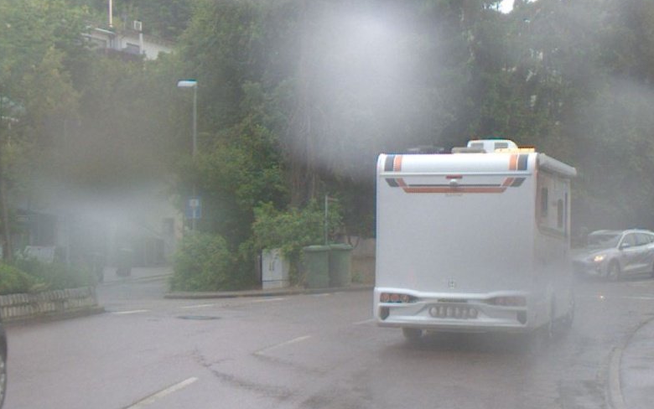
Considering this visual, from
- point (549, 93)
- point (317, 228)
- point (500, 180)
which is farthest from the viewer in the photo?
point (549, 93)

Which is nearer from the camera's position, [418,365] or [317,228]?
[418,365]

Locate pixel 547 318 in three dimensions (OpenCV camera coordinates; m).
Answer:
(2.94, 1.46, 18.23)

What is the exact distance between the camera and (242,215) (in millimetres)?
42065

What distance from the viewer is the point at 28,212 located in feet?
201

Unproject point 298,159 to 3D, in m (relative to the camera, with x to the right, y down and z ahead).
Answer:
(-0.83, -1.20, 38.18)

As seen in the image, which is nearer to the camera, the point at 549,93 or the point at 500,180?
the point at 500,180

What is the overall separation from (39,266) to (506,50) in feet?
77.0

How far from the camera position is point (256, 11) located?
6121 centimetres

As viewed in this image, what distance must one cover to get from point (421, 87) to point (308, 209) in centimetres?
507

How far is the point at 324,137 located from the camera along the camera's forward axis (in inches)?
1505

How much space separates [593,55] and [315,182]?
14.9 metres

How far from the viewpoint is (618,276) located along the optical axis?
131ft

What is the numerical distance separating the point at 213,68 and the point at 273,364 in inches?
1734

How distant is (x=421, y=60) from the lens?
137ft

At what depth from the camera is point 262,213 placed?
36784mm

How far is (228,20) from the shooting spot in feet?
198

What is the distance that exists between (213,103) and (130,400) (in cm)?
4636

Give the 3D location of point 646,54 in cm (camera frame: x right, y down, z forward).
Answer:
(1201, -536, 5170)

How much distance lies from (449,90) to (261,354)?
23.0 metres

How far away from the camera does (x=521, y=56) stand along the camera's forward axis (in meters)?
48.4

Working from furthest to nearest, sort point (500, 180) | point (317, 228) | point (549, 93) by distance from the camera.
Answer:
point (549, 93) > point (317, 228) > point (500, 180)
